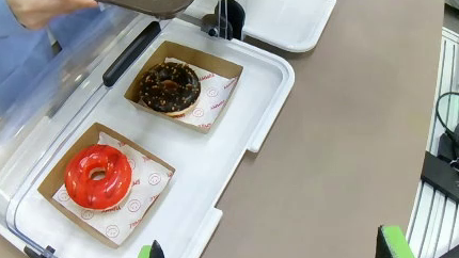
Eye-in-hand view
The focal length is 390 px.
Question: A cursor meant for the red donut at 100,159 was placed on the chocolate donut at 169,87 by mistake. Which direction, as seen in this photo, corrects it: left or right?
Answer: left

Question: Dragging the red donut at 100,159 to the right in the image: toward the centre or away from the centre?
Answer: toward the centre

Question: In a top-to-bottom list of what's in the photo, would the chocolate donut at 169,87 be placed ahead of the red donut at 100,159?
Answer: yes

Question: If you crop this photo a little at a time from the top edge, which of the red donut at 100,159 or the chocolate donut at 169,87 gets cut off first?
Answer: the chocolate donut

